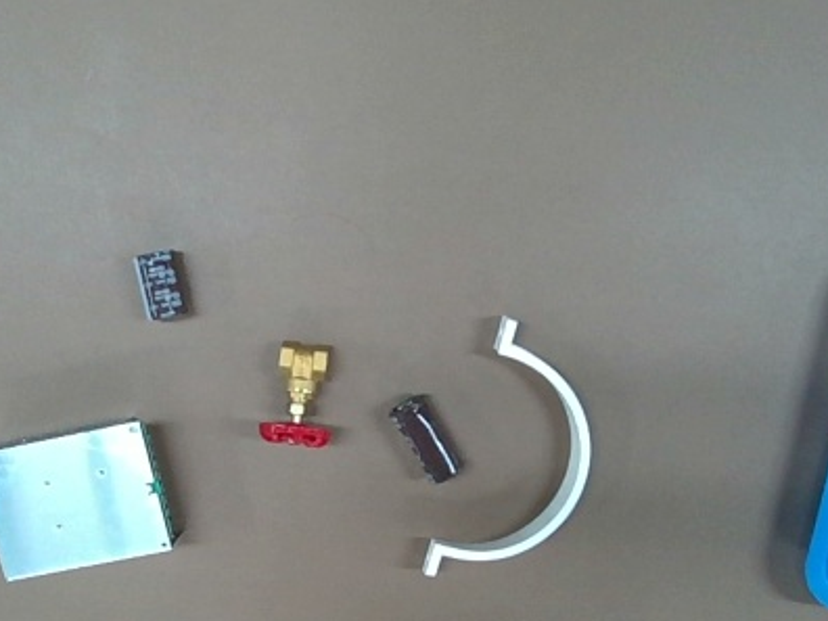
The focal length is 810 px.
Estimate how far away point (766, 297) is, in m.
0.583
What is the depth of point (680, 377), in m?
0.595
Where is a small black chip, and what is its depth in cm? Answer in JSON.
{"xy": [159, 268], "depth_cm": 57.0}
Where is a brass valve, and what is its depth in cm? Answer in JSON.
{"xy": [304, 362], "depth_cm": 57.7}
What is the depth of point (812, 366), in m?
0.591
